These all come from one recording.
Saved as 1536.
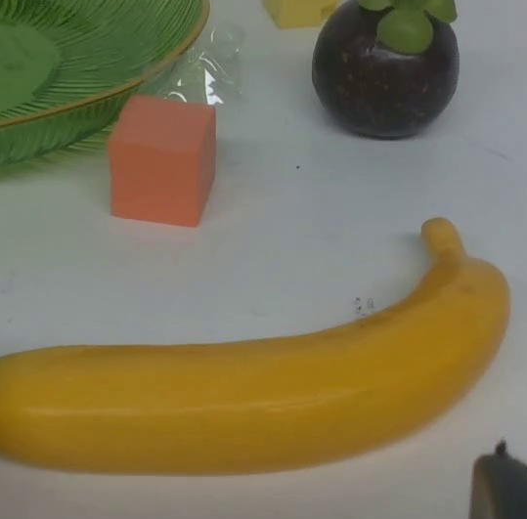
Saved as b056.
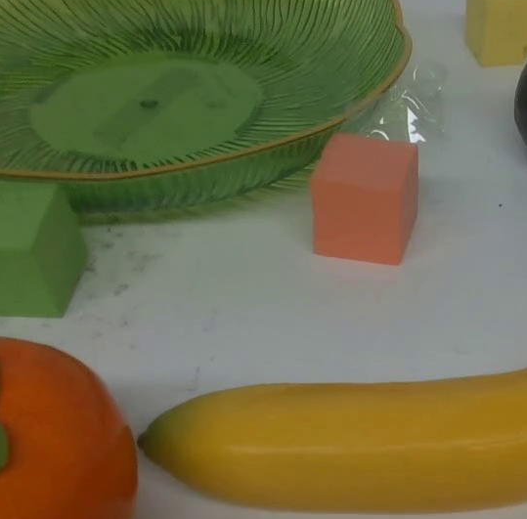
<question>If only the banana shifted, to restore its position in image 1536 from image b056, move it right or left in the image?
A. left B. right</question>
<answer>A.</answer>
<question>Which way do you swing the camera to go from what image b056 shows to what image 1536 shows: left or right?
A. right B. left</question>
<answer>A.</answer>
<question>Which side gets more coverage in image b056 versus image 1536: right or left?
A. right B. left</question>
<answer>B.</answer>
